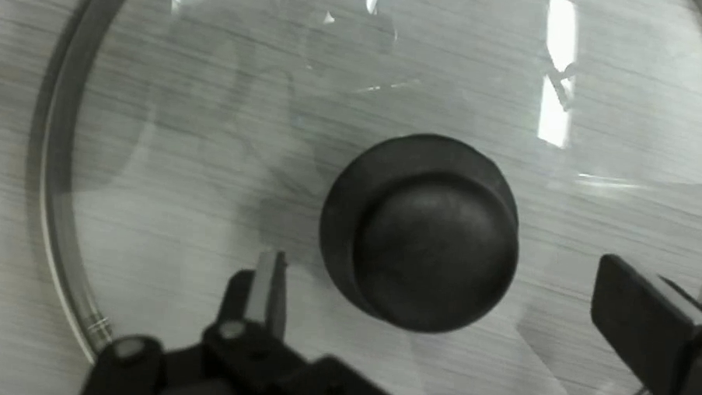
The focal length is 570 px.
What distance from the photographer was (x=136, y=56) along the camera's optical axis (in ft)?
0.592

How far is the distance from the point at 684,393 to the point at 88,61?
0.591 feet

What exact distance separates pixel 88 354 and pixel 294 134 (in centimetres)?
10.7

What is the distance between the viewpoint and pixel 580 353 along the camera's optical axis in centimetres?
20.5

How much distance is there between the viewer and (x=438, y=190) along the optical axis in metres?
0.143

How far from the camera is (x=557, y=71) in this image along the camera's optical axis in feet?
0.609

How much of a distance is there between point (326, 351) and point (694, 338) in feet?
0.383

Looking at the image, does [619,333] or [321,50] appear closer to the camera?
[619,333]

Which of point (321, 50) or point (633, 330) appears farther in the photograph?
point (321, 50)

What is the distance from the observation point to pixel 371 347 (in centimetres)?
20.3

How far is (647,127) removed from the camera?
0.623 feet

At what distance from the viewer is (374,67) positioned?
0.598ft

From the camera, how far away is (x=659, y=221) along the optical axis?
196mm

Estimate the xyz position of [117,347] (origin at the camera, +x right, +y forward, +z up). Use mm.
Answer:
(-43, 104, -28)

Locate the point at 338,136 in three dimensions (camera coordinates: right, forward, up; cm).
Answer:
(-0.4, 18.7, 2.0)

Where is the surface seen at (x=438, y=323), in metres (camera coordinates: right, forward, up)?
(0.023, 0.151, -0.033)

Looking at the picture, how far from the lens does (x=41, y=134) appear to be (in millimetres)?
186

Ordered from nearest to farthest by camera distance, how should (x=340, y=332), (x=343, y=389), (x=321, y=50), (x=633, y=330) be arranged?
(x=343, y=389) < (x=633, y=330) < (x=321, y=50) < (x=340, y=332)

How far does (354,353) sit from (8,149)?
0.137 meters

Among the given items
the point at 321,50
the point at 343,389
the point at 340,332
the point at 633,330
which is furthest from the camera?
the point at 340,332

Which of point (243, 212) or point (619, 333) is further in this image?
point (243, 212)

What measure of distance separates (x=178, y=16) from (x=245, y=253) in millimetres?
79

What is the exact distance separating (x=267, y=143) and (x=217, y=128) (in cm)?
1.7
